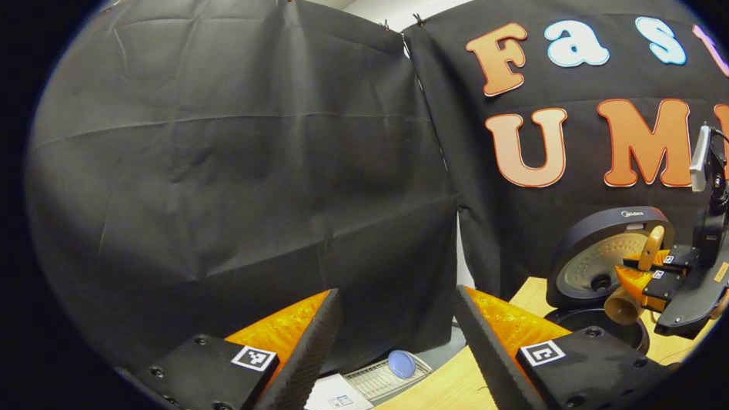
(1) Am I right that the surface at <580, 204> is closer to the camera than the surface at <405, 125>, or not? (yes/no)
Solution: yes
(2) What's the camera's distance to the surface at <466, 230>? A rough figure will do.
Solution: 108 cm
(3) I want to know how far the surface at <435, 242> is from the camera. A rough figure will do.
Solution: 98 cm
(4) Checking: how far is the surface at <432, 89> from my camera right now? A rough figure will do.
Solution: 99 cm
